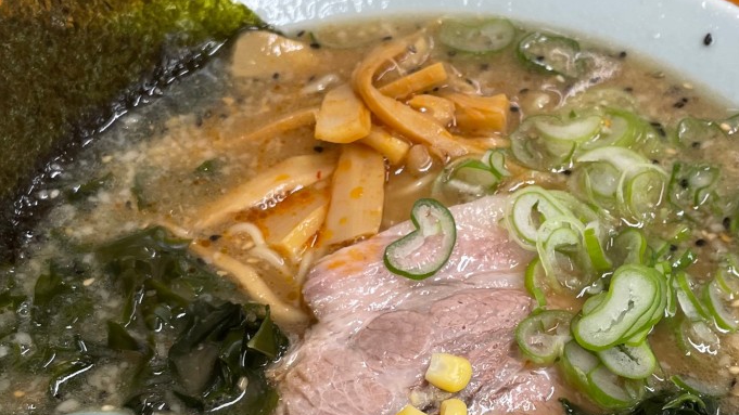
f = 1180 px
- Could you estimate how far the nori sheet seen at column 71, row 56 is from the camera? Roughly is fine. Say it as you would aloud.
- Twenty-eight centimetres.
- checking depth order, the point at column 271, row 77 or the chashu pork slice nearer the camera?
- The chashu pork slice.
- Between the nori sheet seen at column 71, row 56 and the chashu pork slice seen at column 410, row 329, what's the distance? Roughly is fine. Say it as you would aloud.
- Eleven centimetres.
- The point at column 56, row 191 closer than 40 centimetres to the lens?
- Yes.
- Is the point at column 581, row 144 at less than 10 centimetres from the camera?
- No.
